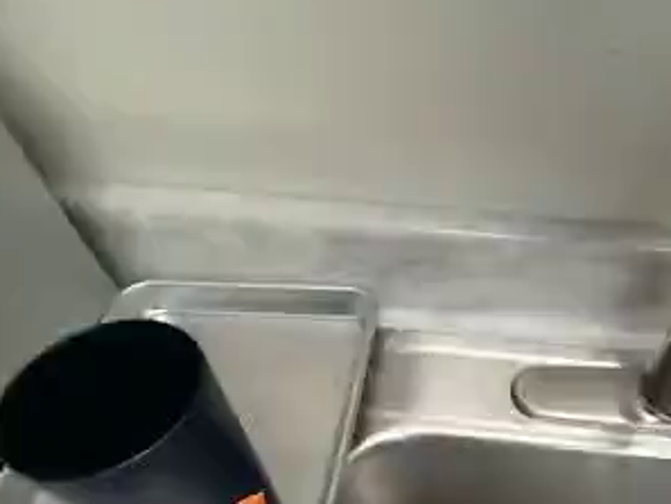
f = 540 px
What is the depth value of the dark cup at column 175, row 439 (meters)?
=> 0.241 meters
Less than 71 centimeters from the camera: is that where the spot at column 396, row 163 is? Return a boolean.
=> true
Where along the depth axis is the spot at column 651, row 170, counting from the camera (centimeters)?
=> 38.4 centimeters
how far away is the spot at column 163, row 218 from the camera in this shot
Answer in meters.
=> 0.522 meters
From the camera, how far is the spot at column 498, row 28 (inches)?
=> 14.4 inches
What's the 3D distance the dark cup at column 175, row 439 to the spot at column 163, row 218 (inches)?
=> 12.1 inches
